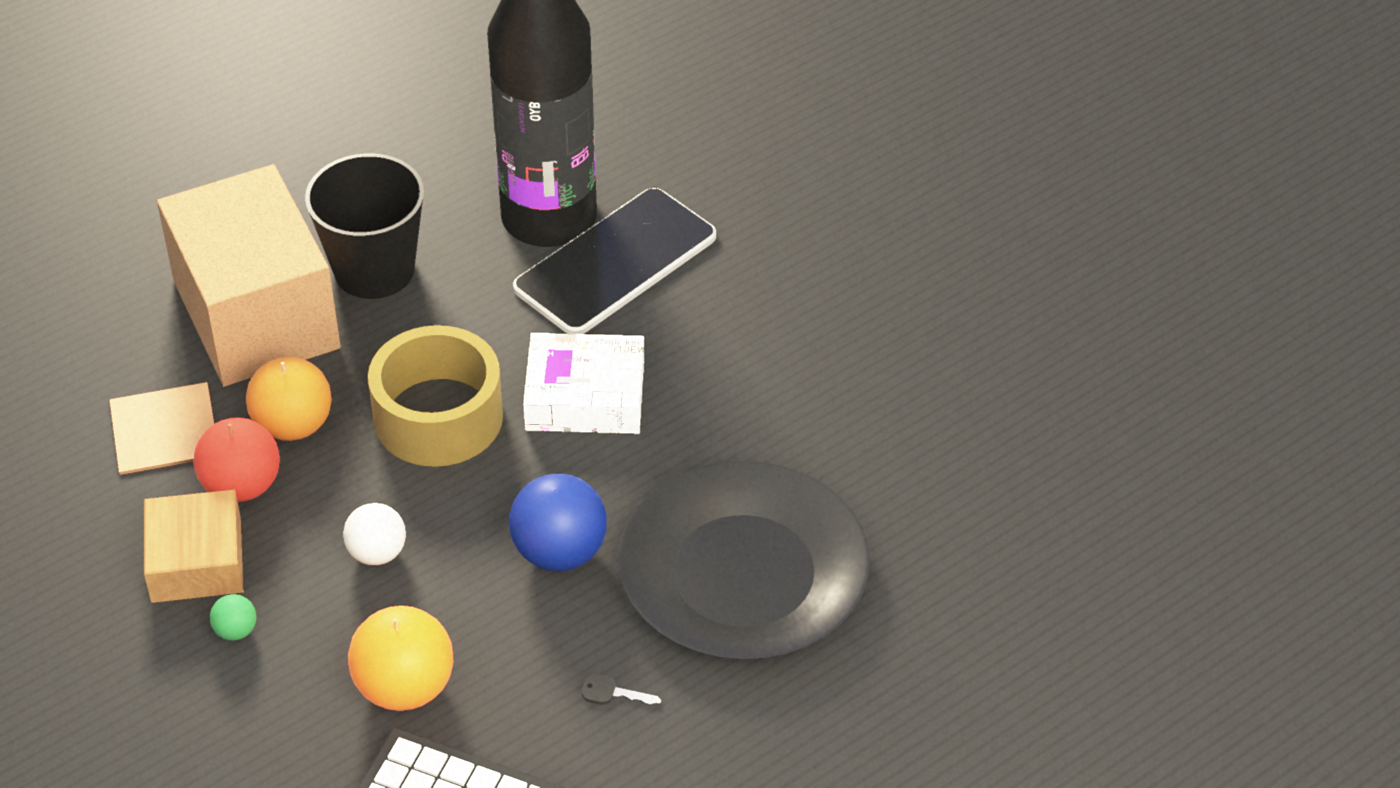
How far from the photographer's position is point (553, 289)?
197.3 centimetres

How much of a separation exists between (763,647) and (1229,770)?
317mm

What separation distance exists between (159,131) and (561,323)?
0.401 m

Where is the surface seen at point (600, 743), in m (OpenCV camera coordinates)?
(-0.066, 0.231, 1.707)

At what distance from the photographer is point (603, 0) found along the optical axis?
2.215 m

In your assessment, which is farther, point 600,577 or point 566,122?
point 566,122

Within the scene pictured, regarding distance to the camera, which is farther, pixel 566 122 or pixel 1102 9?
pixel 1102 9

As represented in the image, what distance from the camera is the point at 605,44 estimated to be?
2177 millimetres

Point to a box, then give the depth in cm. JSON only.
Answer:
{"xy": [584, 383], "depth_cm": 188.0}

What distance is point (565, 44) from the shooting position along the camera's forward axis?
187.7 cm

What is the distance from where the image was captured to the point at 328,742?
67.19 inches

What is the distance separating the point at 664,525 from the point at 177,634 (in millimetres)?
343

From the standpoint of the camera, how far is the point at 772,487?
1.837m

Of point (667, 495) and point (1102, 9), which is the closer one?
point (667, 495)

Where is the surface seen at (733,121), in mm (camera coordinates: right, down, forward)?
(27, -223, 2113)

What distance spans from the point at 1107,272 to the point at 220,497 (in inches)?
27.51

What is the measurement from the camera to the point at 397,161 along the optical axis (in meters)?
1.961

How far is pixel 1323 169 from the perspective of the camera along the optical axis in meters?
2.078
